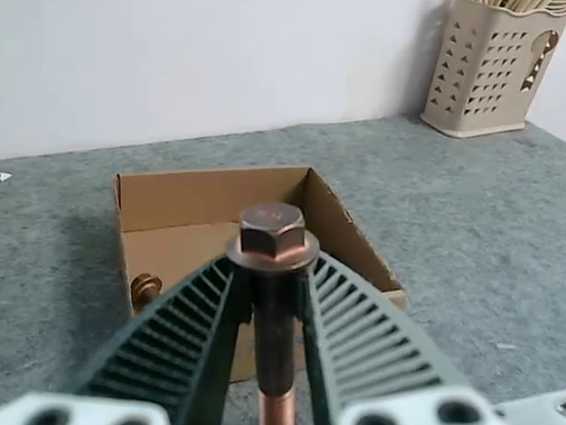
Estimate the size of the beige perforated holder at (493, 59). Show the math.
Actual size ≈ 15.3 cm
Edge pixels: (476, 135), (510, 11)
Apparent size = √((510 − 476)² + (135 − 11)²) = 129 px
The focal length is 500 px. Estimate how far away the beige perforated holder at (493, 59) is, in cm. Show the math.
Distance = focal length × actual size / apparent size = 500 × 15.3 / 129 = 59.3 cm
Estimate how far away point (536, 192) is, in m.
0.537
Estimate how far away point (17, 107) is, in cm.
43.7
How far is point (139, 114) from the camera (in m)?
0.497
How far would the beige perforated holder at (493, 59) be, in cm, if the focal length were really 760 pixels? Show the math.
Distance = focal length × actual size / apparent size = 760 × 15.3 / 129 = 90.1 cm
